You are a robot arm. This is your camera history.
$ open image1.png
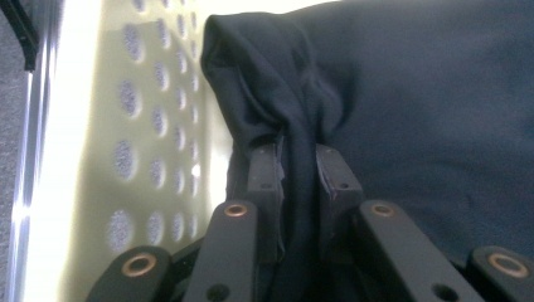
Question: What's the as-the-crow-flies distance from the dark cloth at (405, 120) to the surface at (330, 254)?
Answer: It comes to 8.2cm.

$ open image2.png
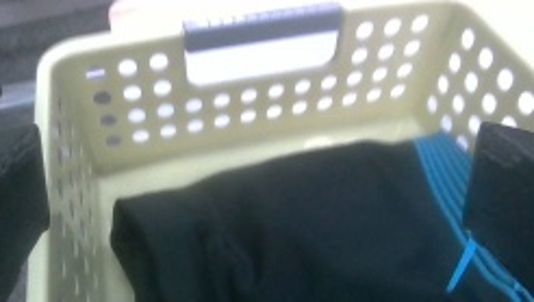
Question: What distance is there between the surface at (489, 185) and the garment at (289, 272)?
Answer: Estimated: 11.2cm.

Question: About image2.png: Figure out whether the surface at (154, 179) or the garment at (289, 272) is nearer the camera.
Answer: It looks like the garment at (289, 272) is nearer.

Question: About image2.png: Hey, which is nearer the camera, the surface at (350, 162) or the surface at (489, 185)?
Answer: The surface at (489, 185) is the nearer one.

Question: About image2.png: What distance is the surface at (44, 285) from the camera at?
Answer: Depth: 13.3cm.

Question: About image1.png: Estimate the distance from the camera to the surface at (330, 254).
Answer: Close to 7.9cm.

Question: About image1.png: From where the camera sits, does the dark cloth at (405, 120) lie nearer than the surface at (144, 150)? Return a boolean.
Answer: false

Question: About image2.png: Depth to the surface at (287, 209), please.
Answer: Around 21.7cm.

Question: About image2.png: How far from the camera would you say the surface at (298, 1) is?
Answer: Depth: 39.8cm.

